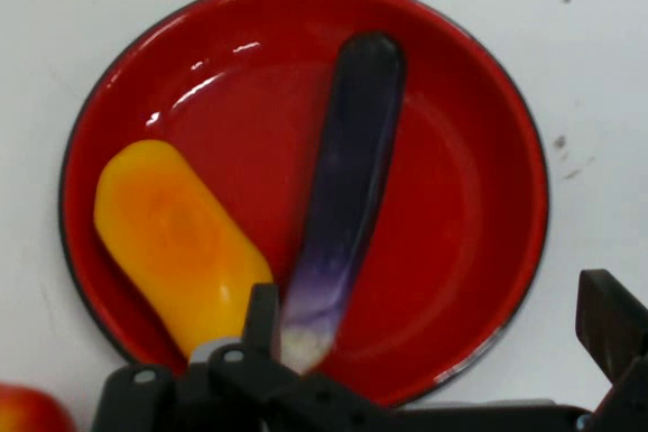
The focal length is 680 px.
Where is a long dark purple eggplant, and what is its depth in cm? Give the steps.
Pixel: (369, 74)
Edge pixels: (311, 196), (377, 210)
Size in the image = √((377 - 311)² + (210 - 196)²) = 67 px
True size ≈ 3.3 cm
Depth = focal length × true size / size in the image = 680 × 3.3 / 67 = 33.5 cm
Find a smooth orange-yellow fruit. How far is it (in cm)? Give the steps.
Pixel: (165, 228)
Edge pixels: (131, 278), (224, 210)
Size in the image = √((224 - 131)² + (278 - 210)²) = 115 px
True size ≈ 5.2 cm
Depth = focal length × true size / size in the image = 680 × 5.2 / 115 = 30.7 cm
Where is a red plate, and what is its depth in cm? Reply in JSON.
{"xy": [228, 79], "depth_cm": 38.2}
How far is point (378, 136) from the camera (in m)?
0.331
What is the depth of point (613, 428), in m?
0.101
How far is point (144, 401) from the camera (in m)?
0.118
